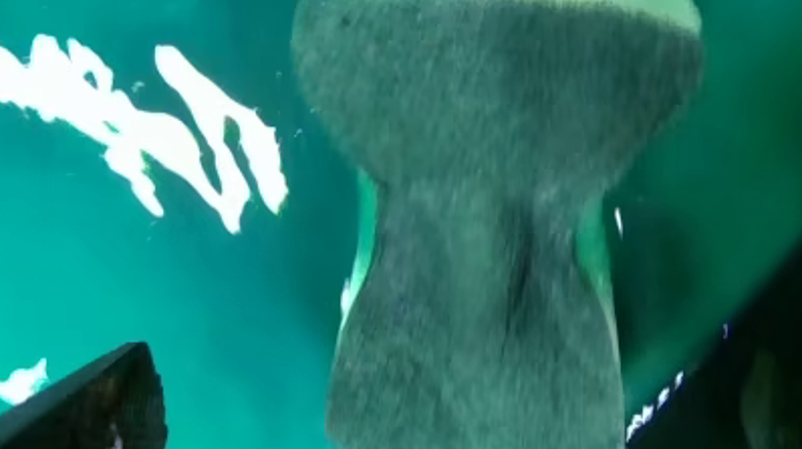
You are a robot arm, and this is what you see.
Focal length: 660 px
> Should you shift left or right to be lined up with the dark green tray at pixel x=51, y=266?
left
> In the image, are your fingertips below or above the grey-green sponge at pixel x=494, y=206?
Below.
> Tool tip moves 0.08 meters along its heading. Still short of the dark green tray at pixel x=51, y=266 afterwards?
No.
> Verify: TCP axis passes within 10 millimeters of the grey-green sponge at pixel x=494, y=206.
No.
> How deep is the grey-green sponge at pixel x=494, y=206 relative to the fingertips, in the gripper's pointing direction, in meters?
0.010
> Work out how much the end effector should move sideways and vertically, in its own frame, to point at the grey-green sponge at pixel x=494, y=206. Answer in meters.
0.007 right; 0.023 up
